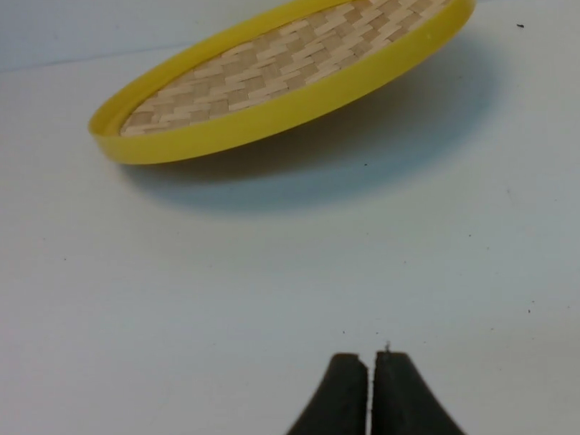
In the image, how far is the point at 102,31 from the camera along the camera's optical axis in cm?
58.0

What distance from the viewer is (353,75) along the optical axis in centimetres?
32.8

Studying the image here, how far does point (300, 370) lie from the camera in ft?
0.911

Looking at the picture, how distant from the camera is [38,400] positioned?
11.54 inches

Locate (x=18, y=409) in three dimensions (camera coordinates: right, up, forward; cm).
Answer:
(-11.6, -8.3, 29.2)

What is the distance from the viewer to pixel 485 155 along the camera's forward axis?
14.68 inches

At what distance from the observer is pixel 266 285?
322mm

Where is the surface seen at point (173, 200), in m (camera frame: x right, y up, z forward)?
(-0.068, 0.010, 0.392)

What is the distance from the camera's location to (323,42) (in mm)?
453

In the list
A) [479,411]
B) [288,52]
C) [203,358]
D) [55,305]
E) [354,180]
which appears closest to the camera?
[479,411]

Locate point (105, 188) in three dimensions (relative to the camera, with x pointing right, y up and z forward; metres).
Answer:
(-0.113, 0.018, 0.417)

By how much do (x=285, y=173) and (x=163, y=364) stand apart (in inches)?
5.74

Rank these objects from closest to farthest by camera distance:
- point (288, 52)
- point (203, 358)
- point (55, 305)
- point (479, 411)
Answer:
point (479, 411) < point (203, 358) < point (55, 305) < point (288, 52)

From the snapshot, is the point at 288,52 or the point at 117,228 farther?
the point at 288,52

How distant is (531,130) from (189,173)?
0.212m

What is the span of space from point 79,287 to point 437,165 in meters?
0.207

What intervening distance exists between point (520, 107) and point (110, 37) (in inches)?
14.10

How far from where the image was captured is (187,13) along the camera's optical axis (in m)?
0.568

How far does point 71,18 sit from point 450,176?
1.213 feet

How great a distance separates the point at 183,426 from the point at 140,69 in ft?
1.194

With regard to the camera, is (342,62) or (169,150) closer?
(169,150)

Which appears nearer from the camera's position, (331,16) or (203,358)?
(203,358)

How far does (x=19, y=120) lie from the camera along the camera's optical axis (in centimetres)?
51.6
